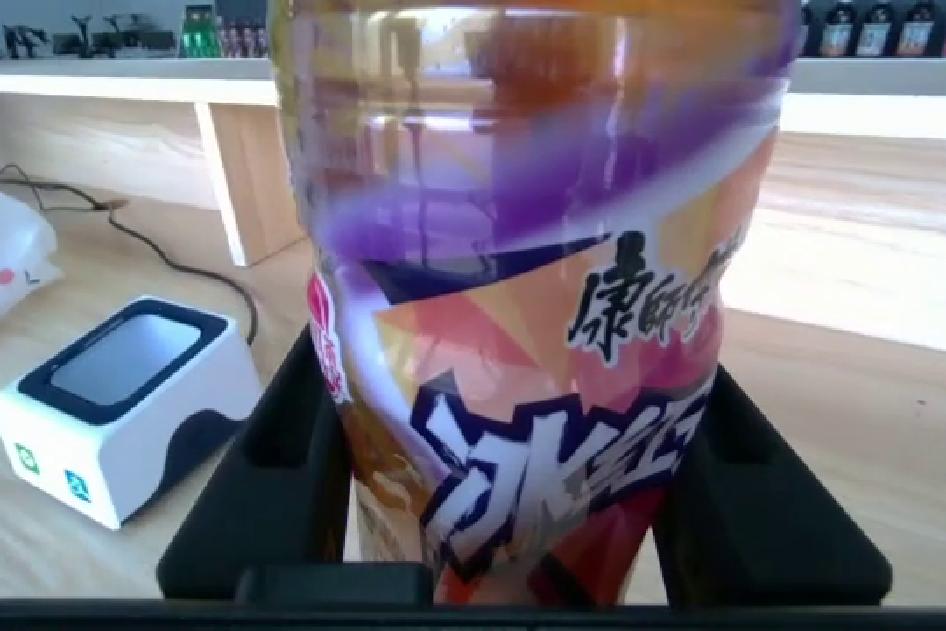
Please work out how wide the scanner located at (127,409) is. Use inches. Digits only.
5.6
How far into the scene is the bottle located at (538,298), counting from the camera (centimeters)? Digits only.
6.4
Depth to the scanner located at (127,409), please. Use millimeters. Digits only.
287
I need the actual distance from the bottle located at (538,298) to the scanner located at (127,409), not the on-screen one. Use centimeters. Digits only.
28.6
